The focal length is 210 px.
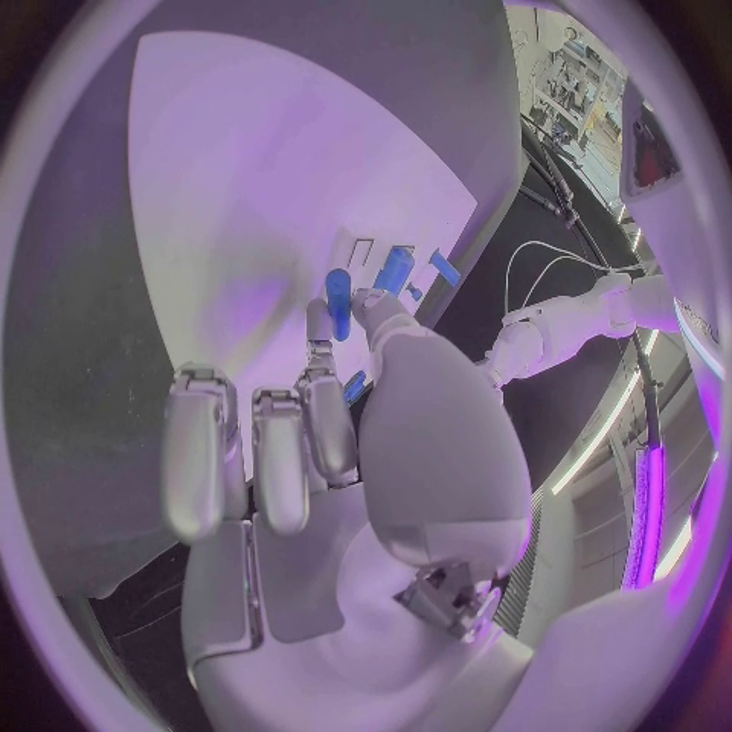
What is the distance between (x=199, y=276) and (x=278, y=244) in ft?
0.139

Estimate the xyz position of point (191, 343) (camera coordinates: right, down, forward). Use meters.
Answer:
(-0.092, -0.009, 0.090)

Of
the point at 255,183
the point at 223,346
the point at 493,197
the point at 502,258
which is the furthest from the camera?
the point at 502,258

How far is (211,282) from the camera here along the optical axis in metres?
0.081

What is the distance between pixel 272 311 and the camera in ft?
0.409

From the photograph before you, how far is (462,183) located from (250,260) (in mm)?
241

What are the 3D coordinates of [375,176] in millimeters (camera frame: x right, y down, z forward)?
(10, -95, 109)

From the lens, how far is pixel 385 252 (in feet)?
0.559

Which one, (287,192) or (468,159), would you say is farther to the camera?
(468,159)

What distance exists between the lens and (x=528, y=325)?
1.089 ft

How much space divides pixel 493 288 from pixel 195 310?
2.558 ft

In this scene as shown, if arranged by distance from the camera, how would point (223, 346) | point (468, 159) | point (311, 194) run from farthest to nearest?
point (468, 159), point (223, 346), point (311, 194)

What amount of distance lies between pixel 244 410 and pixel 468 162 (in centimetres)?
31.1

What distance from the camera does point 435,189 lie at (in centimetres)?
16.0

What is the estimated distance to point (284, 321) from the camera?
0.453ft

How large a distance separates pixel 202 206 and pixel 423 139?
5.66 inches

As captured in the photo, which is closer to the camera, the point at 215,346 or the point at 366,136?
the point at 366,136

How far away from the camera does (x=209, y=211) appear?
6.1cm

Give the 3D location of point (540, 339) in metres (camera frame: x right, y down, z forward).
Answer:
(0.365, -0.041, 0.319)

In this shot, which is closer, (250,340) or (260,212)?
(260,212)

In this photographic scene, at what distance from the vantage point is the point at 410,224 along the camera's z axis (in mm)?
172

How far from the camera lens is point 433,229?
211 millimetres

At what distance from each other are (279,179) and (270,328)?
79mm
